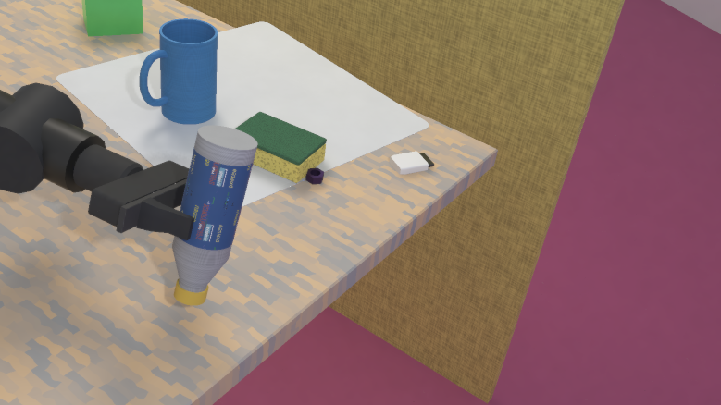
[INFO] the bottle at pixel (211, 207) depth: 27.8 in
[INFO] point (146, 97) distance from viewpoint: 39.8 in
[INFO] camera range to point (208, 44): 39.4 in
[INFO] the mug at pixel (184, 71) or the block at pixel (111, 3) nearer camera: The mug
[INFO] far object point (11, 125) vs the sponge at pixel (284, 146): The sponge at pixel (284, 146)
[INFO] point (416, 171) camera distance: 40.5 in
